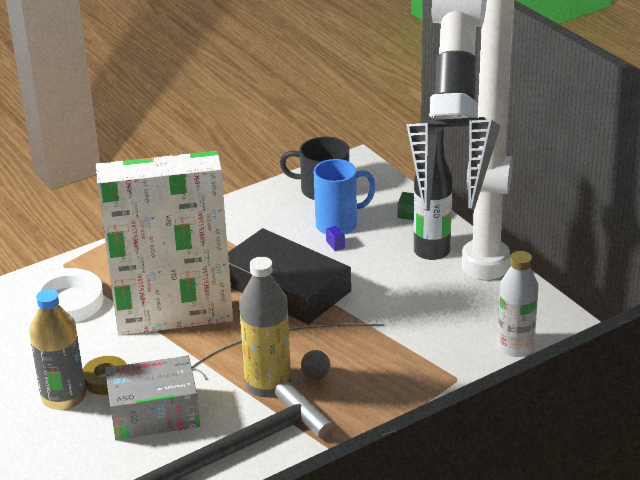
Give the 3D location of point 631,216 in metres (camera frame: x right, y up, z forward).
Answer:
(0.487, 0.037, 2.323)

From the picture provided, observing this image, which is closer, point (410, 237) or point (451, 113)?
point (451, 113)

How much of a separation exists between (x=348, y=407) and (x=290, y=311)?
9.03 inches

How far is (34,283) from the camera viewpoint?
2.326 metres

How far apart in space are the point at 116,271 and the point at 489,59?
0.626 m

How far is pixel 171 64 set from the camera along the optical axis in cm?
458.9

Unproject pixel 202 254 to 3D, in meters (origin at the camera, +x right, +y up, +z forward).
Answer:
(-0.174, -0.021, 2.193)

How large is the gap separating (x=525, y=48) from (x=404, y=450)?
2.908ft

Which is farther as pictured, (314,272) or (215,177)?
(314,272)

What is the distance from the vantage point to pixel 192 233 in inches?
85.39

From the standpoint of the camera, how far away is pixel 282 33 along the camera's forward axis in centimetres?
474.2

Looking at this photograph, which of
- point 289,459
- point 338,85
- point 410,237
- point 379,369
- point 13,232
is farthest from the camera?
point 338,85

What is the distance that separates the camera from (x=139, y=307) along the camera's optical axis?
7.310ft

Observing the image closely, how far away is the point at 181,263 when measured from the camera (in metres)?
2.196

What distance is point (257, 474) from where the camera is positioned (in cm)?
199.6

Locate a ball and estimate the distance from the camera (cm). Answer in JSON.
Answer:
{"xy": [315, 364], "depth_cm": 212.7}

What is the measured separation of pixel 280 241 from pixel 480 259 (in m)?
0.317

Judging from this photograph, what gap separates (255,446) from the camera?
2.041 meters
